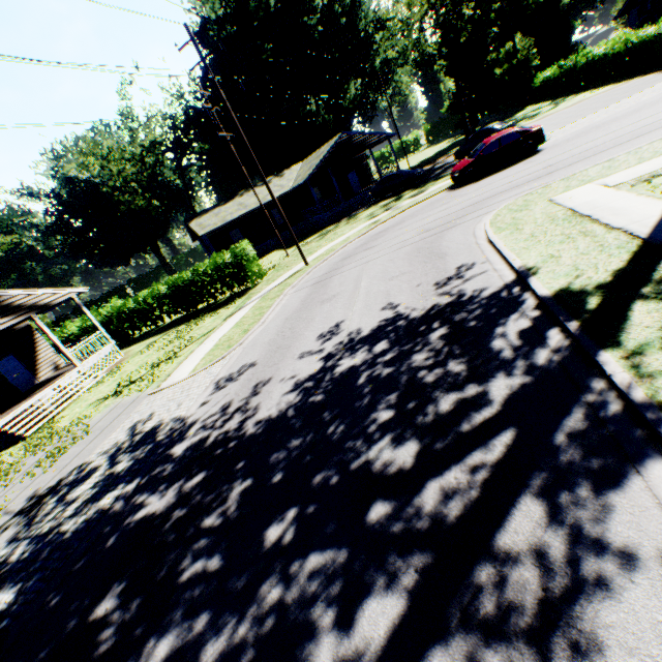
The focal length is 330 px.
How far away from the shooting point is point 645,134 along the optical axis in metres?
12.3

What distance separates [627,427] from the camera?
3.71m

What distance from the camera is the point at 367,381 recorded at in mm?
6695

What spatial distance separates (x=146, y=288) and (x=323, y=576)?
264 ft

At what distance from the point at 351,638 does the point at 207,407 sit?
6857 millimetres

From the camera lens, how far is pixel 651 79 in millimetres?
21750

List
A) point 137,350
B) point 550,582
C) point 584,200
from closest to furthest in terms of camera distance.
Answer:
point 550,582
point 584,200
point 137,350

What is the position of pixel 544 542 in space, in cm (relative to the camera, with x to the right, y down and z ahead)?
(203, 201, 314)

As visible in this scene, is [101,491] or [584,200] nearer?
[101,491]

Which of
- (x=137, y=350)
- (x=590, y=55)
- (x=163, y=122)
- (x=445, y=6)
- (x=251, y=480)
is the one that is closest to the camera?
(x=251, y=480)

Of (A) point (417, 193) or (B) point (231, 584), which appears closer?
(B) point (231, 584)

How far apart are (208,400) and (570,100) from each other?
41.0 m

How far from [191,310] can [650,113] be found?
1053 inches

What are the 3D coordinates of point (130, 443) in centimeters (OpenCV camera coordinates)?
(-549, 308, 908)

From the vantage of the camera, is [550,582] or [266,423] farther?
[266,423]

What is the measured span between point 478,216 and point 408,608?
12930mm

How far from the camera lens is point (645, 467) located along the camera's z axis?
10.9 ft

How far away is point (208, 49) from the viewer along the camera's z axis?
141 ft

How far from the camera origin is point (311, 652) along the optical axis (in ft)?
10.5

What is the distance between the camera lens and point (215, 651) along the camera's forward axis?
3.60 meters

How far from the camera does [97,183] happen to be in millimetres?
56938

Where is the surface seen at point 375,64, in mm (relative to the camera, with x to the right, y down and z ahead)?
(7234, -42824, 53219)

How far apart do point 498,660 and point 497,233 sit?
10172 mm
